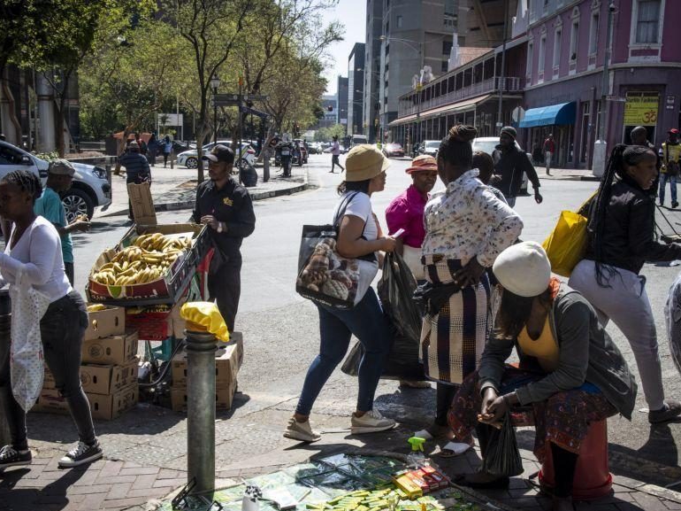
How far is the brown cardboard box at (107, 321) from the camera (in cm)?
524.6
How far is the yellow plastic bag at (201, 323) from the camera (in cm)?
369.1
